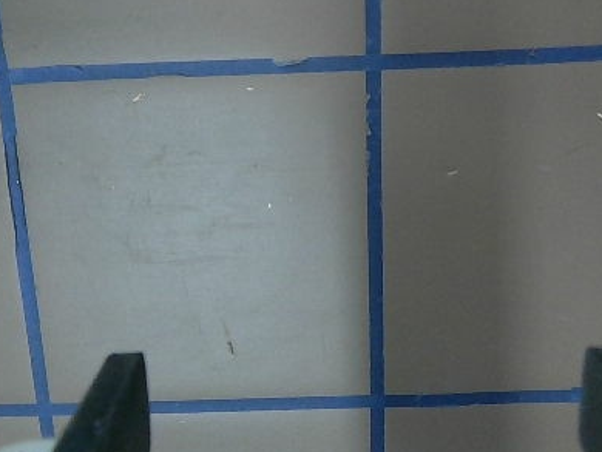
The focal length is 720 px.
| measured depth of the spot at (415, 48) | 0.445 m |
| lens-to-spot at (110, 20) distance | 0.445 m |
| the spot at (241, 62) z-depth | 0.450 m |
